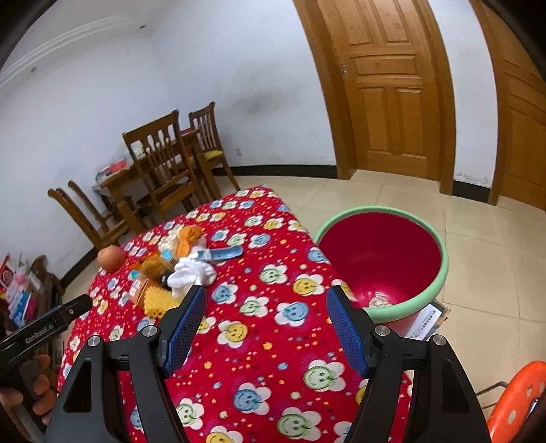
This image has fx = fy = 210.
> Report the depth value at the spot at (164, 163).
1.20m
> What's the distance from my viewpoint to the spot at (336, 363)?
0.17m
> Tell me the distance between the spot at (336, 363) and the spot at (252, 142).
2.15m
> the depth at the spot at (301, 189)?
1.74m
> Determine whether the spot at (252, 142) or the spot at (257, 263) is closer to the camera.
the spot at (257, 263)
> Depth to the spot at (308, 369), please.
0.17m
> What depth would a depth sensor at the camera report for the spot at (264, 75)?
1.44m
